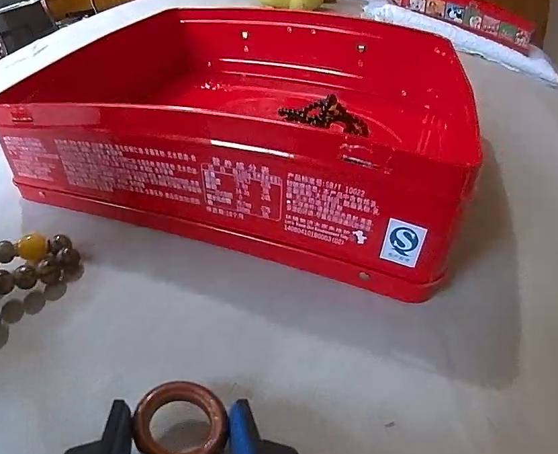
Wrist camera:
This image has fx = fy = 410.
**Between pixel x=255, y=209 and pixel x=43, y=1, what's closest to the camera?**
Pixel x=255, y=209

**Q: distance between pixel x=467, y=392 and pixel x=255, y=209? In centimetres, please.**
Approximately 11.0 cm

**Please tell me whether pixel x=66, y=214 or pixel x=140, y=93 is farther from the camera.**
Pixel x=140, y=93

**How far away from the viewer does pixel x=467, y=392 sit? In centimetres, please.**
Approximately 13.6 cm

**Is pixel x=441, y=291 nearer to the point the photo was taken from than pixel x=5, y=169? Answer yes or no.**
Yes

